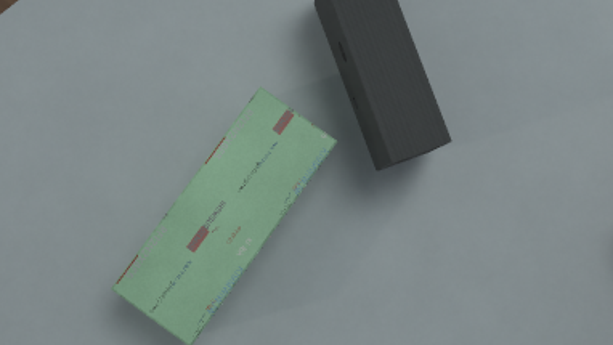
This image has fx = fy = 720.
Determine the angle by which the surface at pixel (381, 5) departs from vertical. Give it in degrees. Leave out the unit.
90
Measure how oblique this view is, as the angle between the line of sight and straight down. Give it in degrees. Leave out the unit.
4
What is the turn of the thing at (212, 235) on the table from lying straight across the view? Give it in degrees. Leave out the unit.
54
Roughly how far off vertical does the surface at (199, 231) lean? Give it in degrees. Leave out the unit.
90
